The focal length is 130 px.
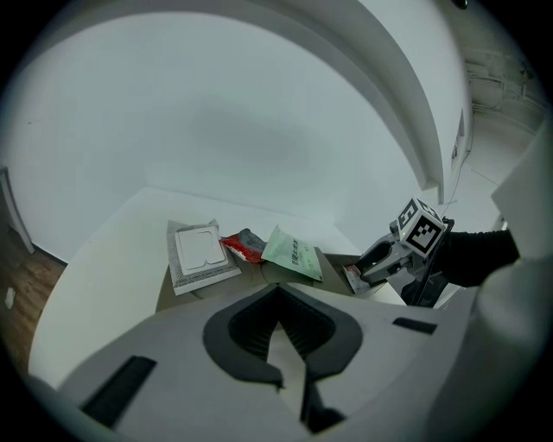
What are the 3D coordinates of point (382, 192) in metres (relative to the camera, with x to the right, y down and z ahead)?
(0.635, -0.175, 0.653)

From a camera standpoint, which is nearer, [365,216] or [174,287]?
[174,287]

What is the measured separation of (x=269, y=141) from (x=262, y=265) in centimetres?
35.8

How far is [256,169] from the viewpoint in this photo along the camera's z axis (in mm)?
396

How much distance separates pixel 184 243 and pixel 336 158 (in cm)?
53.8

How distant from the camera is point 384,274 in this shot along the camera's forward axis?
0.21 meters

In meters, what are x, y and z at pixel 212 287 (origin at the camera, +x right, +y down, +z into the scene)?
(-0.065, 0.067, 0.114)

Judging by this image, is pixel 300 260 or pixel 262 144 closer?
pixel 300 260

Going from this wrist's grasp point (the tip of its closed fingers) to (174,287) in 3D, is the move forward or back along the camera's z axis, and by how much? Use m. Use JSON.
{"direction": "back", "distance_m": 0.018}

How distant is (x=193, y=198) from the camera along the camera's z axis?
1.155ft

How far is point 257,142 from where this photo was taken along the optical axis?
35.0cm

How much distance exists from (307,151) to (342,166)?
0.18 meters

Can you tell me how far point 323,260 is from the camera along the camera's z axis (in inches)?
8.84

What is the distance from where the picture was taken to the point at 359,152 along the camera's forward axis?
46.5 centimetres

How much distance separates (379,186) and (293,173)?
0.56m

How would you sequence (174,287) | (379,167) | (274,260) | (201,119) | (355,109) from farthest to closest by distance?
(379,167)
(355,109)
(201,119)
(274,260)
(174,287)

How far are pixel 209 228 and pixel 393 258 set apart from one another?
0.32 m

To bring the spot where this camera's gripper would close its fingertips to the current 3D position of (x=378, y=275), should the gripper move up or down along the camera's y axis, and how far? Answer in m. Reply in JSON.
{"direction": "down", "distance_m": 0.062}

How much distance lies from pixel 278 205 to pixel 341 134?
1.187ft

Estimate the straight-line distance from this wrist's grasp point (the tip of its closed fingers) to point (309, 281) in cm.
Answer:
7.8

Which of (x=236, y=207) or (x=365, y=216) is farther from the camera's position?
(x=365, y=216)

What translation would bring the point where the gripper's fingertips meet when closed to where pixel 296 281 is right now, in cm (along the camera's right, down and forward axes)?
(1.8, 2.8, 5.3)

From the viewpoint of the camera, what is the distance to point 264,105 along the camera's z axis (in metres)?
0.30

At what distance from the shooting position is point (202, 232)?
0.14 metres

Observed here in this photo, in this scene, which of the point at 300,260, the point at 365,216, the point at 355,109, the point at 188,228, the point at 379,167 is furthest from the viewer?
the point at 365,216

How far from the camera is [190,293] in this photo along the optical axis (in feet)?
0.32

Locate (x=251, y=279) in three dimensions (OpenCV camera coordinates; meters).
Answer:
(-0.030, 0.068, 0.142)
